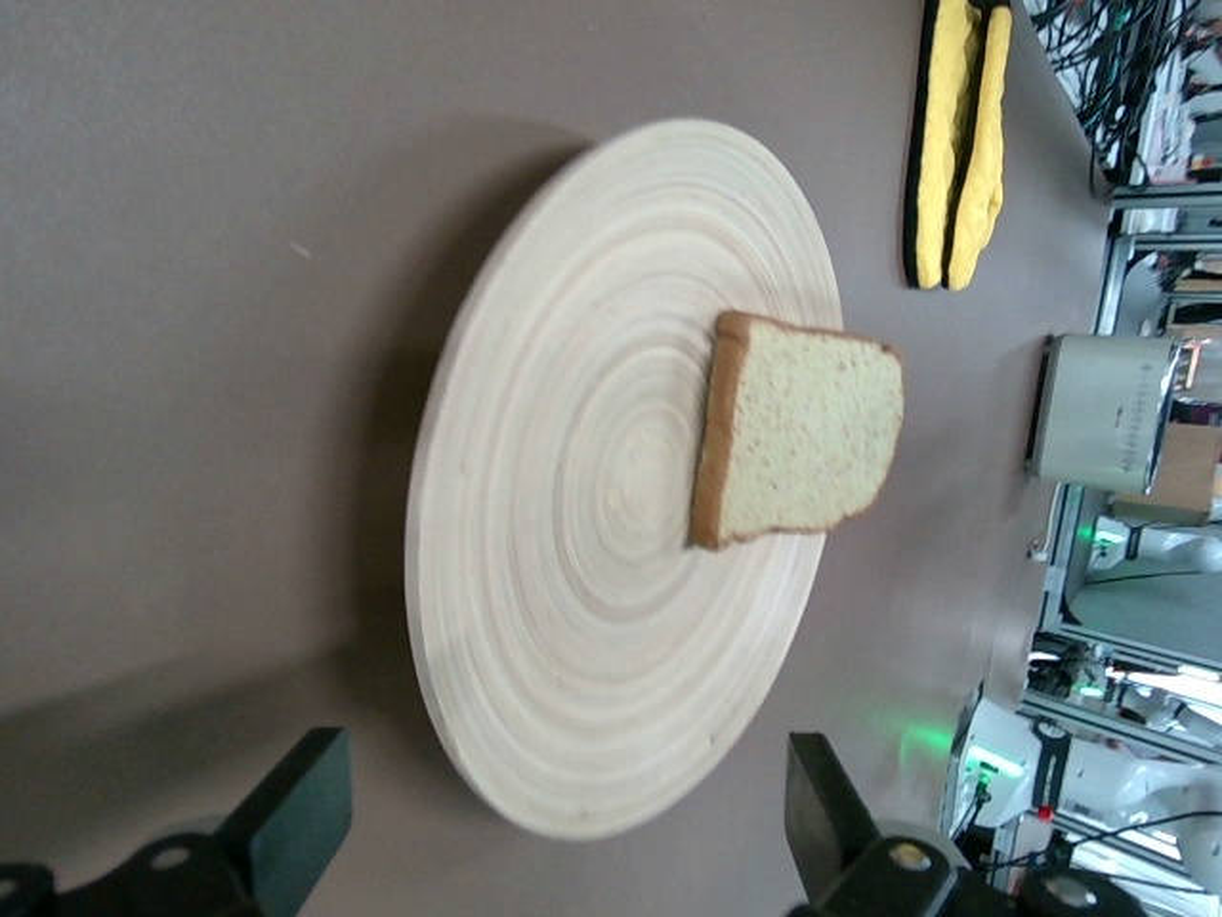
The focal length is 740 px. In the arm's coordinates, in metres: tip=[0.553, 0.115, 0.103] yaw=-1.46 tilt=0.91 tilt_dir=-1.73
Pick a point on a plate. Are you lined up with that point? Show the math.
Plate: at (573, 497)
Where the gripper would land if lowered vertically: (321, 610)
Error right in the picture ~ 0.107 m
Error up in the picture ~ 0.008 m
Picture right, in the arm's axes = (cos(yaw), sin(yaw)) = (cos(-1.46), sin(-1.46)) = (0.111, -0.994)
Picture up, in the arm's axes = (-sin(yaw), cos(yaw)) = (0.994, 0.111)
Move = error right * picture right + error up * picture up = 0.107 * (0.111, -0.994) + 0.008 * (0.994, 0.111) = (0.020, -0.105) m
Goal = tip + move = (0.553, 0.115) + (0.020, -0.105) = (0.573, 0.010) m
Length of the move = sqrt(0.020**2 + (-0.105)**2) = 0.107 m
Lined up (within 0.02 m)? 0.107 >= 0.02, so no
